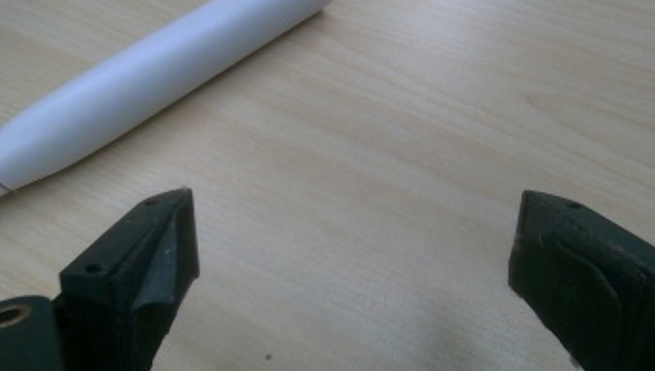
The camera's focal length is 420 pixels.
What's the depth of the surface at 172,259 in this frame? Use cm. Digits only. 8.2
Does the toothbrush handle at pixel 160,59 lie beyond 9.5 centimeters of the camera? Yes
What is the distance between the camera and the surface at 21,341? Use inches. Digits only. 2.1
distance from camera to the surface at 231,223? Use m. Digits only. 0.144
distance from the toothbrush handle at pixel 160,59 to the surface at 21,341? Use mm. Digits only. 123
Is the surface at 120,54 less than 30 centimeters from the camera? Yes
